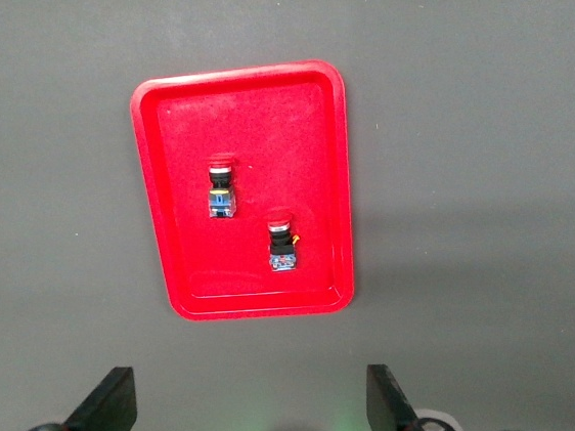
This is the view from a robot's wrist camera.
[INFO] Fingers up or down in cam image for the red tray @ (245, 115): up
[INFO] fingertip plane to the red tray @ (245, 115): 36.4 centimetres
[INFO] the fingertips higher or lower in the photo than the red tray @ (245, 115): lower
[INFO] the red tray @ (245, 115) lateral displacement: left by 3.2 centimetres
